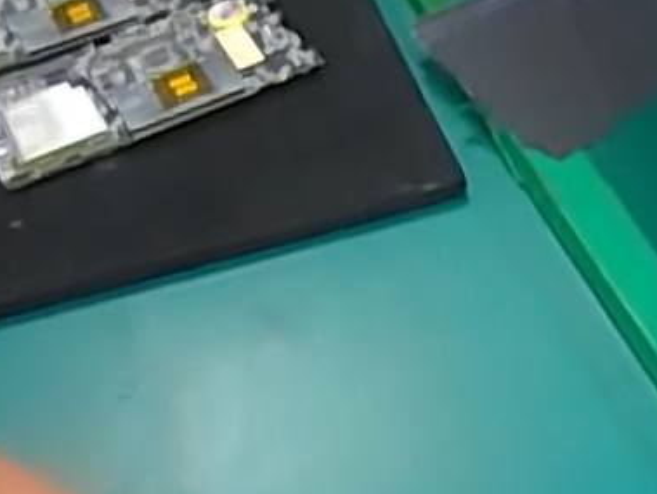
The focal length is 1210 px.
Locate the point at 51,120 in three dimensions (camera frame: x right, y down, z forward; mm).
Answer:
(-122, -56, 532)

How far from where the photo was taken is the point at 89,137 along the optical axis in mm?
526

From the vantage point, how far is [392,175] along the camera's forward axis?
52.2 centimetres

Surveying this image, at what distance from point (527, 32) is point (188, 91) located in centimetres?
17.1

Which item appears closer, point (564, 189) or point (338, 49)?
point (564, 189)

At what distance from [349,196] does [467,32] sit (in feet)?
0.381

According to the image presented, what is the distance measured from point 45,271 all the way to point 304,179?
0.115 metres

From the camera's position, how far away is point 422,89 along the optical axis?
0.560m

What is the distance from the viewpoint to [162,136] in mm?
532

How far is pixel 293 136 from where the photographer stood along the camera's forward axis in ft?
1.762

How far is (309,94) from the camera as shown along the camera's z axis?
0.550 meters

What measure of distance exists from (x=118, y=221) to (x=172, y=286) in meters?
0.038

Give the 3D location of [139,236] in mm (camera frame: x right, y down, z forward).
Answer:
(-79, -4, 506)

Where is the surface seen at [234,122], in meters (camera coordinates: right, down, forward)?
(-0.042, -0.056, 0.542)

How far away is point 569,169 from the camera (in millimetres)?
504

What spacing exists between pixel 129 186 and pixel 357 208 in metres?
0.099

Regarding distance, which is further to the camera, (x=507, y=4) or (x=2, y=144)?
(x=507, y=4)

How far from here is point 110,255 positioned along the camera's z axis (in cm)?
50.1

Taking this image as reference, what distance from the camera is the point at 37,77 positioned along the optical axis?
0.551 metres

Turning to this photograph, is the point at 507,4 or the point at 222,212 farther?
the point at 507,4

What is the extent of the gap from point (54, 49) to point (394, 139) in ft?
0.542
